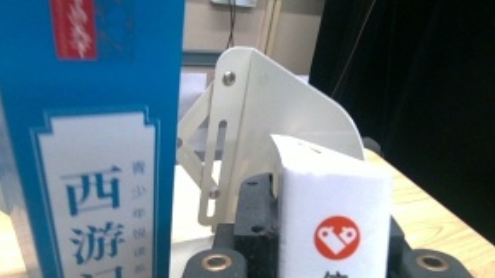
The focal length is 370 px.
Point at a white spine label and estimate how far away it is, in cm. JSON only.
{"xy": [84, 133], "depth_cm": 6.4}
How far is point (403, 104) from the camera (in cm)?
142.6
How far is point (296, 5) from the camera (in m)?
1.48
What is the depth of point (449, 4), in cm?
120.8
